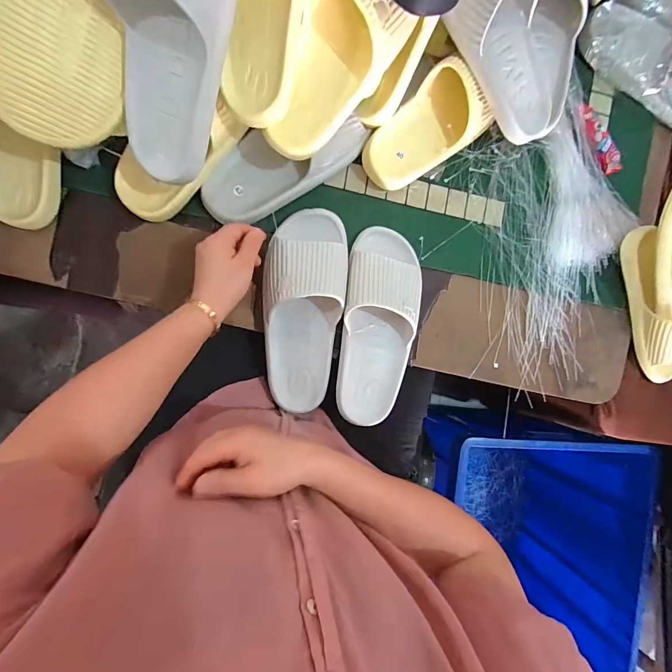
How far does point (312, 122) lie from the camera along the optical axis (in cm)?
43.2

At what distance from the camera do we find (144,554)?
0.236m

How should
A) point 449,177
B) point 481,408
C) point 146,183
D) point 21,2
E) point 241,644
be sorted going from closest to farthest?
point 241,644 → point 21,2 → point 146,183 → point 449,177 → point 481,408

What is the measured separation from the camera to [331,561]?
0.888 feet

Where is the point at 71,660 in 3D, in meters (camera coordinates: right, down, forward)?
(-0.130, 0.161, 0.171)

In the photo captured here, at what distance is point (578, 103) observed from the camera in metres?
0.544

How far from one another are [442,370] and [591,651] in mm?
987

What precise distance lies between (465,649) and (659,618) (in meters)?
0.941

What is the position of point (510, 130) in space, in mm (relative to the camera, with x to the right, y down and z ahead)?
(237, -274, 493)

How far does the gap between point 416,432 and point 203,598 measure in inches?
15.47

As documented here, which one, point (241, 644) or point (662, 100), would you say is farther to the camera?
point (662, 100)

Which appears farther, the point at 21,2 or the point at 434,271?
the point at 434,271

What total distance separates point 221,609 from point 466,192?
0.573m

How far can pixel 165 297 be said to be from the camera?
0.518m

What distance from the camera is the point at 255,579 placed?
245mm

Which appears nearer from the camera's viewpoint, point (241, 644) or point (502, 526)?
point (241, 644)

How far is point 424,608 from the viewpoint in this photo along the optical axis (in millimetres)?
258

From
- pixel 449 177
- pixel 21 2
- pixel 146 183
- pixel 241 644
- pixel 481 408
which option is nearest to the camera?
pixel 241 644

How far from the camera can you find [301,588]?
9.55 inches

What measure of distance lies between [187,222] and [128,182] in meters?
0.075

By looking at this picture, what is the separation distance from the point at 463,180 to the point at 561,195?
0.157 m

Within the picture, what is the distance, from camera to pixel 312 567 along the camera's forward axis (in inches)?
10.24

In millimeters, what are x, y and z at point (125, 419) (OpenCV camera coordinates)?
(-198, 81, 345)
